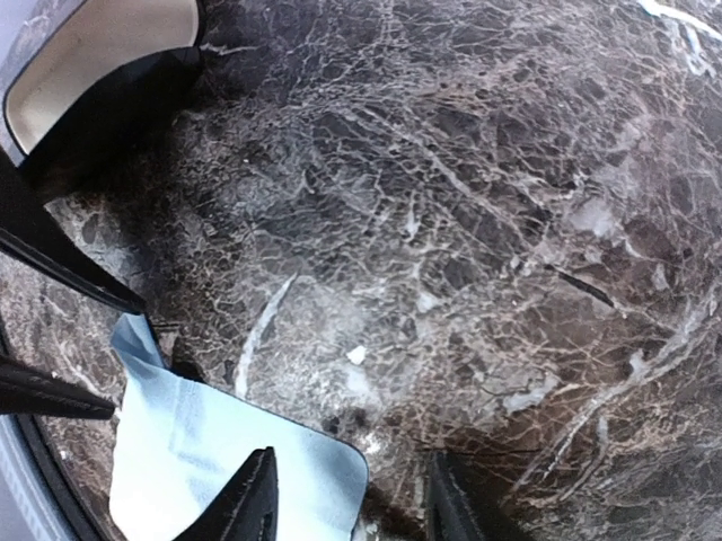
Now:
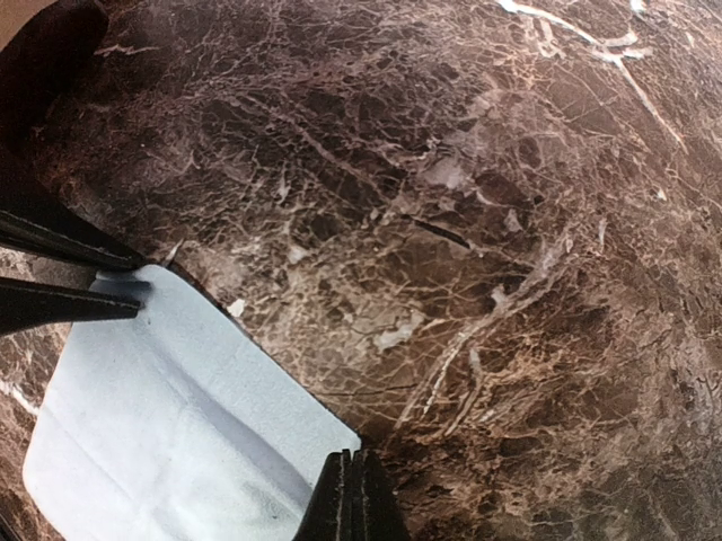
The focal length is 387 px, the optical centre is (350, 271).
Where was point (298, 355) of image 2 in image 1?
[421, 410]
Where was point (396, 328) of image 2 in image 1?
[528, 391]
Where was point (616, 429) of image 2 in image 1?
[721, 503]
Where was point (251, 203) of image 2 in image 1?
[374, 238]
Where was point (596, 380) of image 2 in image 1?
[714, 453]
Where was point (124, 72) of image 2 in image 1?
[219, 75]
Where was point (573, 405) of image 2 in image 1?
[688, 477]
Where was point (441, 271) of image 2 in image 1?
[582, 331]
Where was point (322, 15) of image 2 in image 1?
[442, 12]
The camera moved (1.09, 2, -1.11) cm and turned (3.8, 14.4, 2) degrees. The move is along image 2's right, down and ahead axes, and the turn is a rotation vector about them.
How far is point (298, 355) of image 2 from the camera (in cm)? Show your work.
In image 1: (421, 410)
Lens distortion: too large to triangulate
Estimated depth ~ 11.0 cm
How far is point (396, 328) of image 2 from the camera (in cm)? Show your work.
In image 1: (528, 391)
Lens distortion: too large to triangulate
Estimated depth ~ 10.8 cm
